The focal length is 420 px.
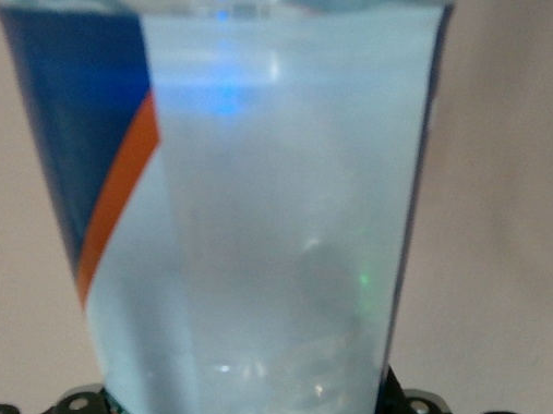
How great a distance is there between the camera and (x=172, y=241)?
0.107 metres

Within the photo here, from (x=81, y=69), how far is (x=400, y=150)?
0.335 ft

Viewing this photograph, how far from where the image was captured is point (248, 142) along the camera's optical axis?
0.357 ft

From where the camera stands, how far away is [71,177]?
0.155 metres

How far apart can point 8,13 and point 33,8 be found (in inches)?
1.05

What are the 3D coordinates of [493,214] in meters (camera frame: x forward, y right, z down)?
(0.183, 0.096, 0.003)

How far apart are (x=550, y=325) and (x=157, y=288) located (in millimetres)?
190

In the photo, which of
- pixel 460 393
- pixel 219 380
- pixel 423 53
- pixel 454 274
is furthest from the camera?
pixel 460 393

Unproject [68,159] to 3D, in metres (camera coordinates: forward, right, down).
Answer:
(0.151, -0.074, -0.017)

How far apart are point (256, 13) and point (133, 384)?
0.342ft

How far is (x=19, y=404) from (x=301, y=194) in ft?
0.851

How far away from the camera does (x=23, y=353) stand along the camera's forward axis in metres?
0.247

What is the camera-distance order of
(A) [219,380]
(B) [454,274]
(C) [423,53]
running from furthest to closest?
1. (B) [454,274]
2. (C) [423,53]
3. (A) [219,380]

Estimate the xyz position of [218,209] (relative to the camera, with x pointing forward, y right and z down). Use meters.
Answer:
(0.107, -0.015, 0.001)

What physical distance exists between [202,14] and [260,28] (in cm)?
2.2

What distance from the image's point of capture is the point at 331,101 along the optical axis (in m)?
0.116

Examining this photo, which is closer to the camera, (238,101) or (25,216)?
(238,101)

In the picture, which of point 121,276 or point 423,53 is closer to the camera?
point 121,276

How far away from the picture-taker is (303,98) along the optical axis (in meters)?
0.113

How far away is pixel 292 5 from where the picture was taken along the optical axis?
0.122 metres

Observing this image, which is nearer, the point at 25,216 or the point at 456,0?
the point at 456,0

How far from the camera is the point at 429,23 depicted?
150 mm

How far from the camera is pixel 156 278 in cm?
10.7
